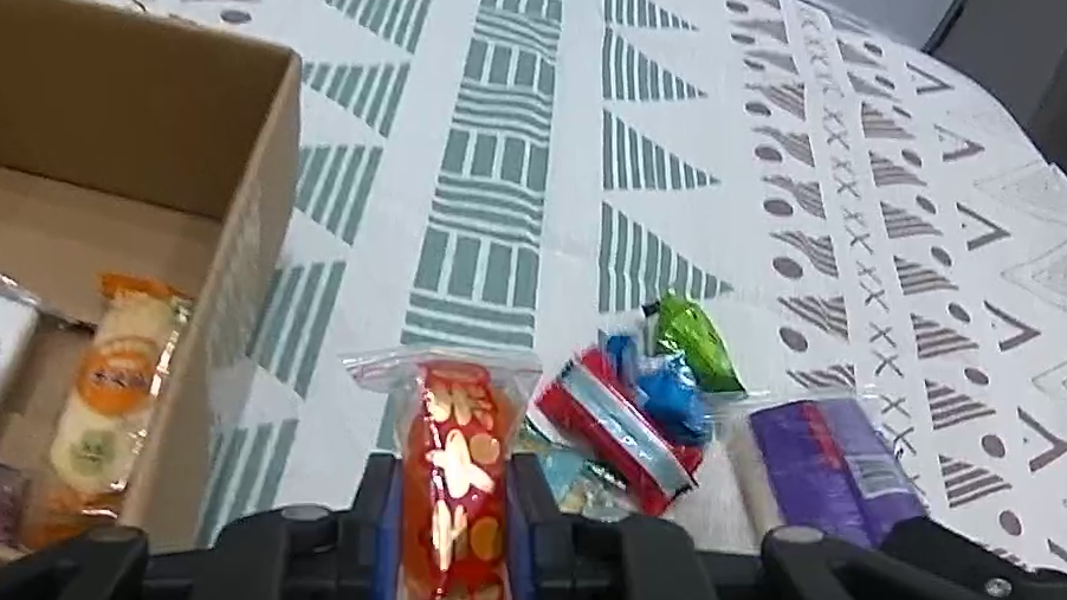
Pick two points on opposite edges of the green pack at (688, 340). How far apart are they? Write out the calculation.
Actual size ≈ 5.1 cm
Endpoints: (657, 303), (733, 394)
Size in pixels = sqrt((733 - 657)^2 + (394 - 303)^2) = 119 px
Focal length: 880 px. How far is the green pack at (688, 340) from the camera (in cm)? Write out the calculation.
Distance = focal length * actual size / size in pixels = 880 * 5.1 / 119 = 37.7 cm
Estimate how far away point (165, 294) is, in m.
0.299
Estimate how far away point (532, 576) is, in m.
0.099
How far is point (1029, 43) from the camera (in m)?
1.239
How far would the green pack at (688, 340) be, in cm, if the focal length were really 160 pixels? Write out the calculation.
Distance = focal length * actual size / size in pixels = 160 * 5.1 / 119 = 6.9 cm
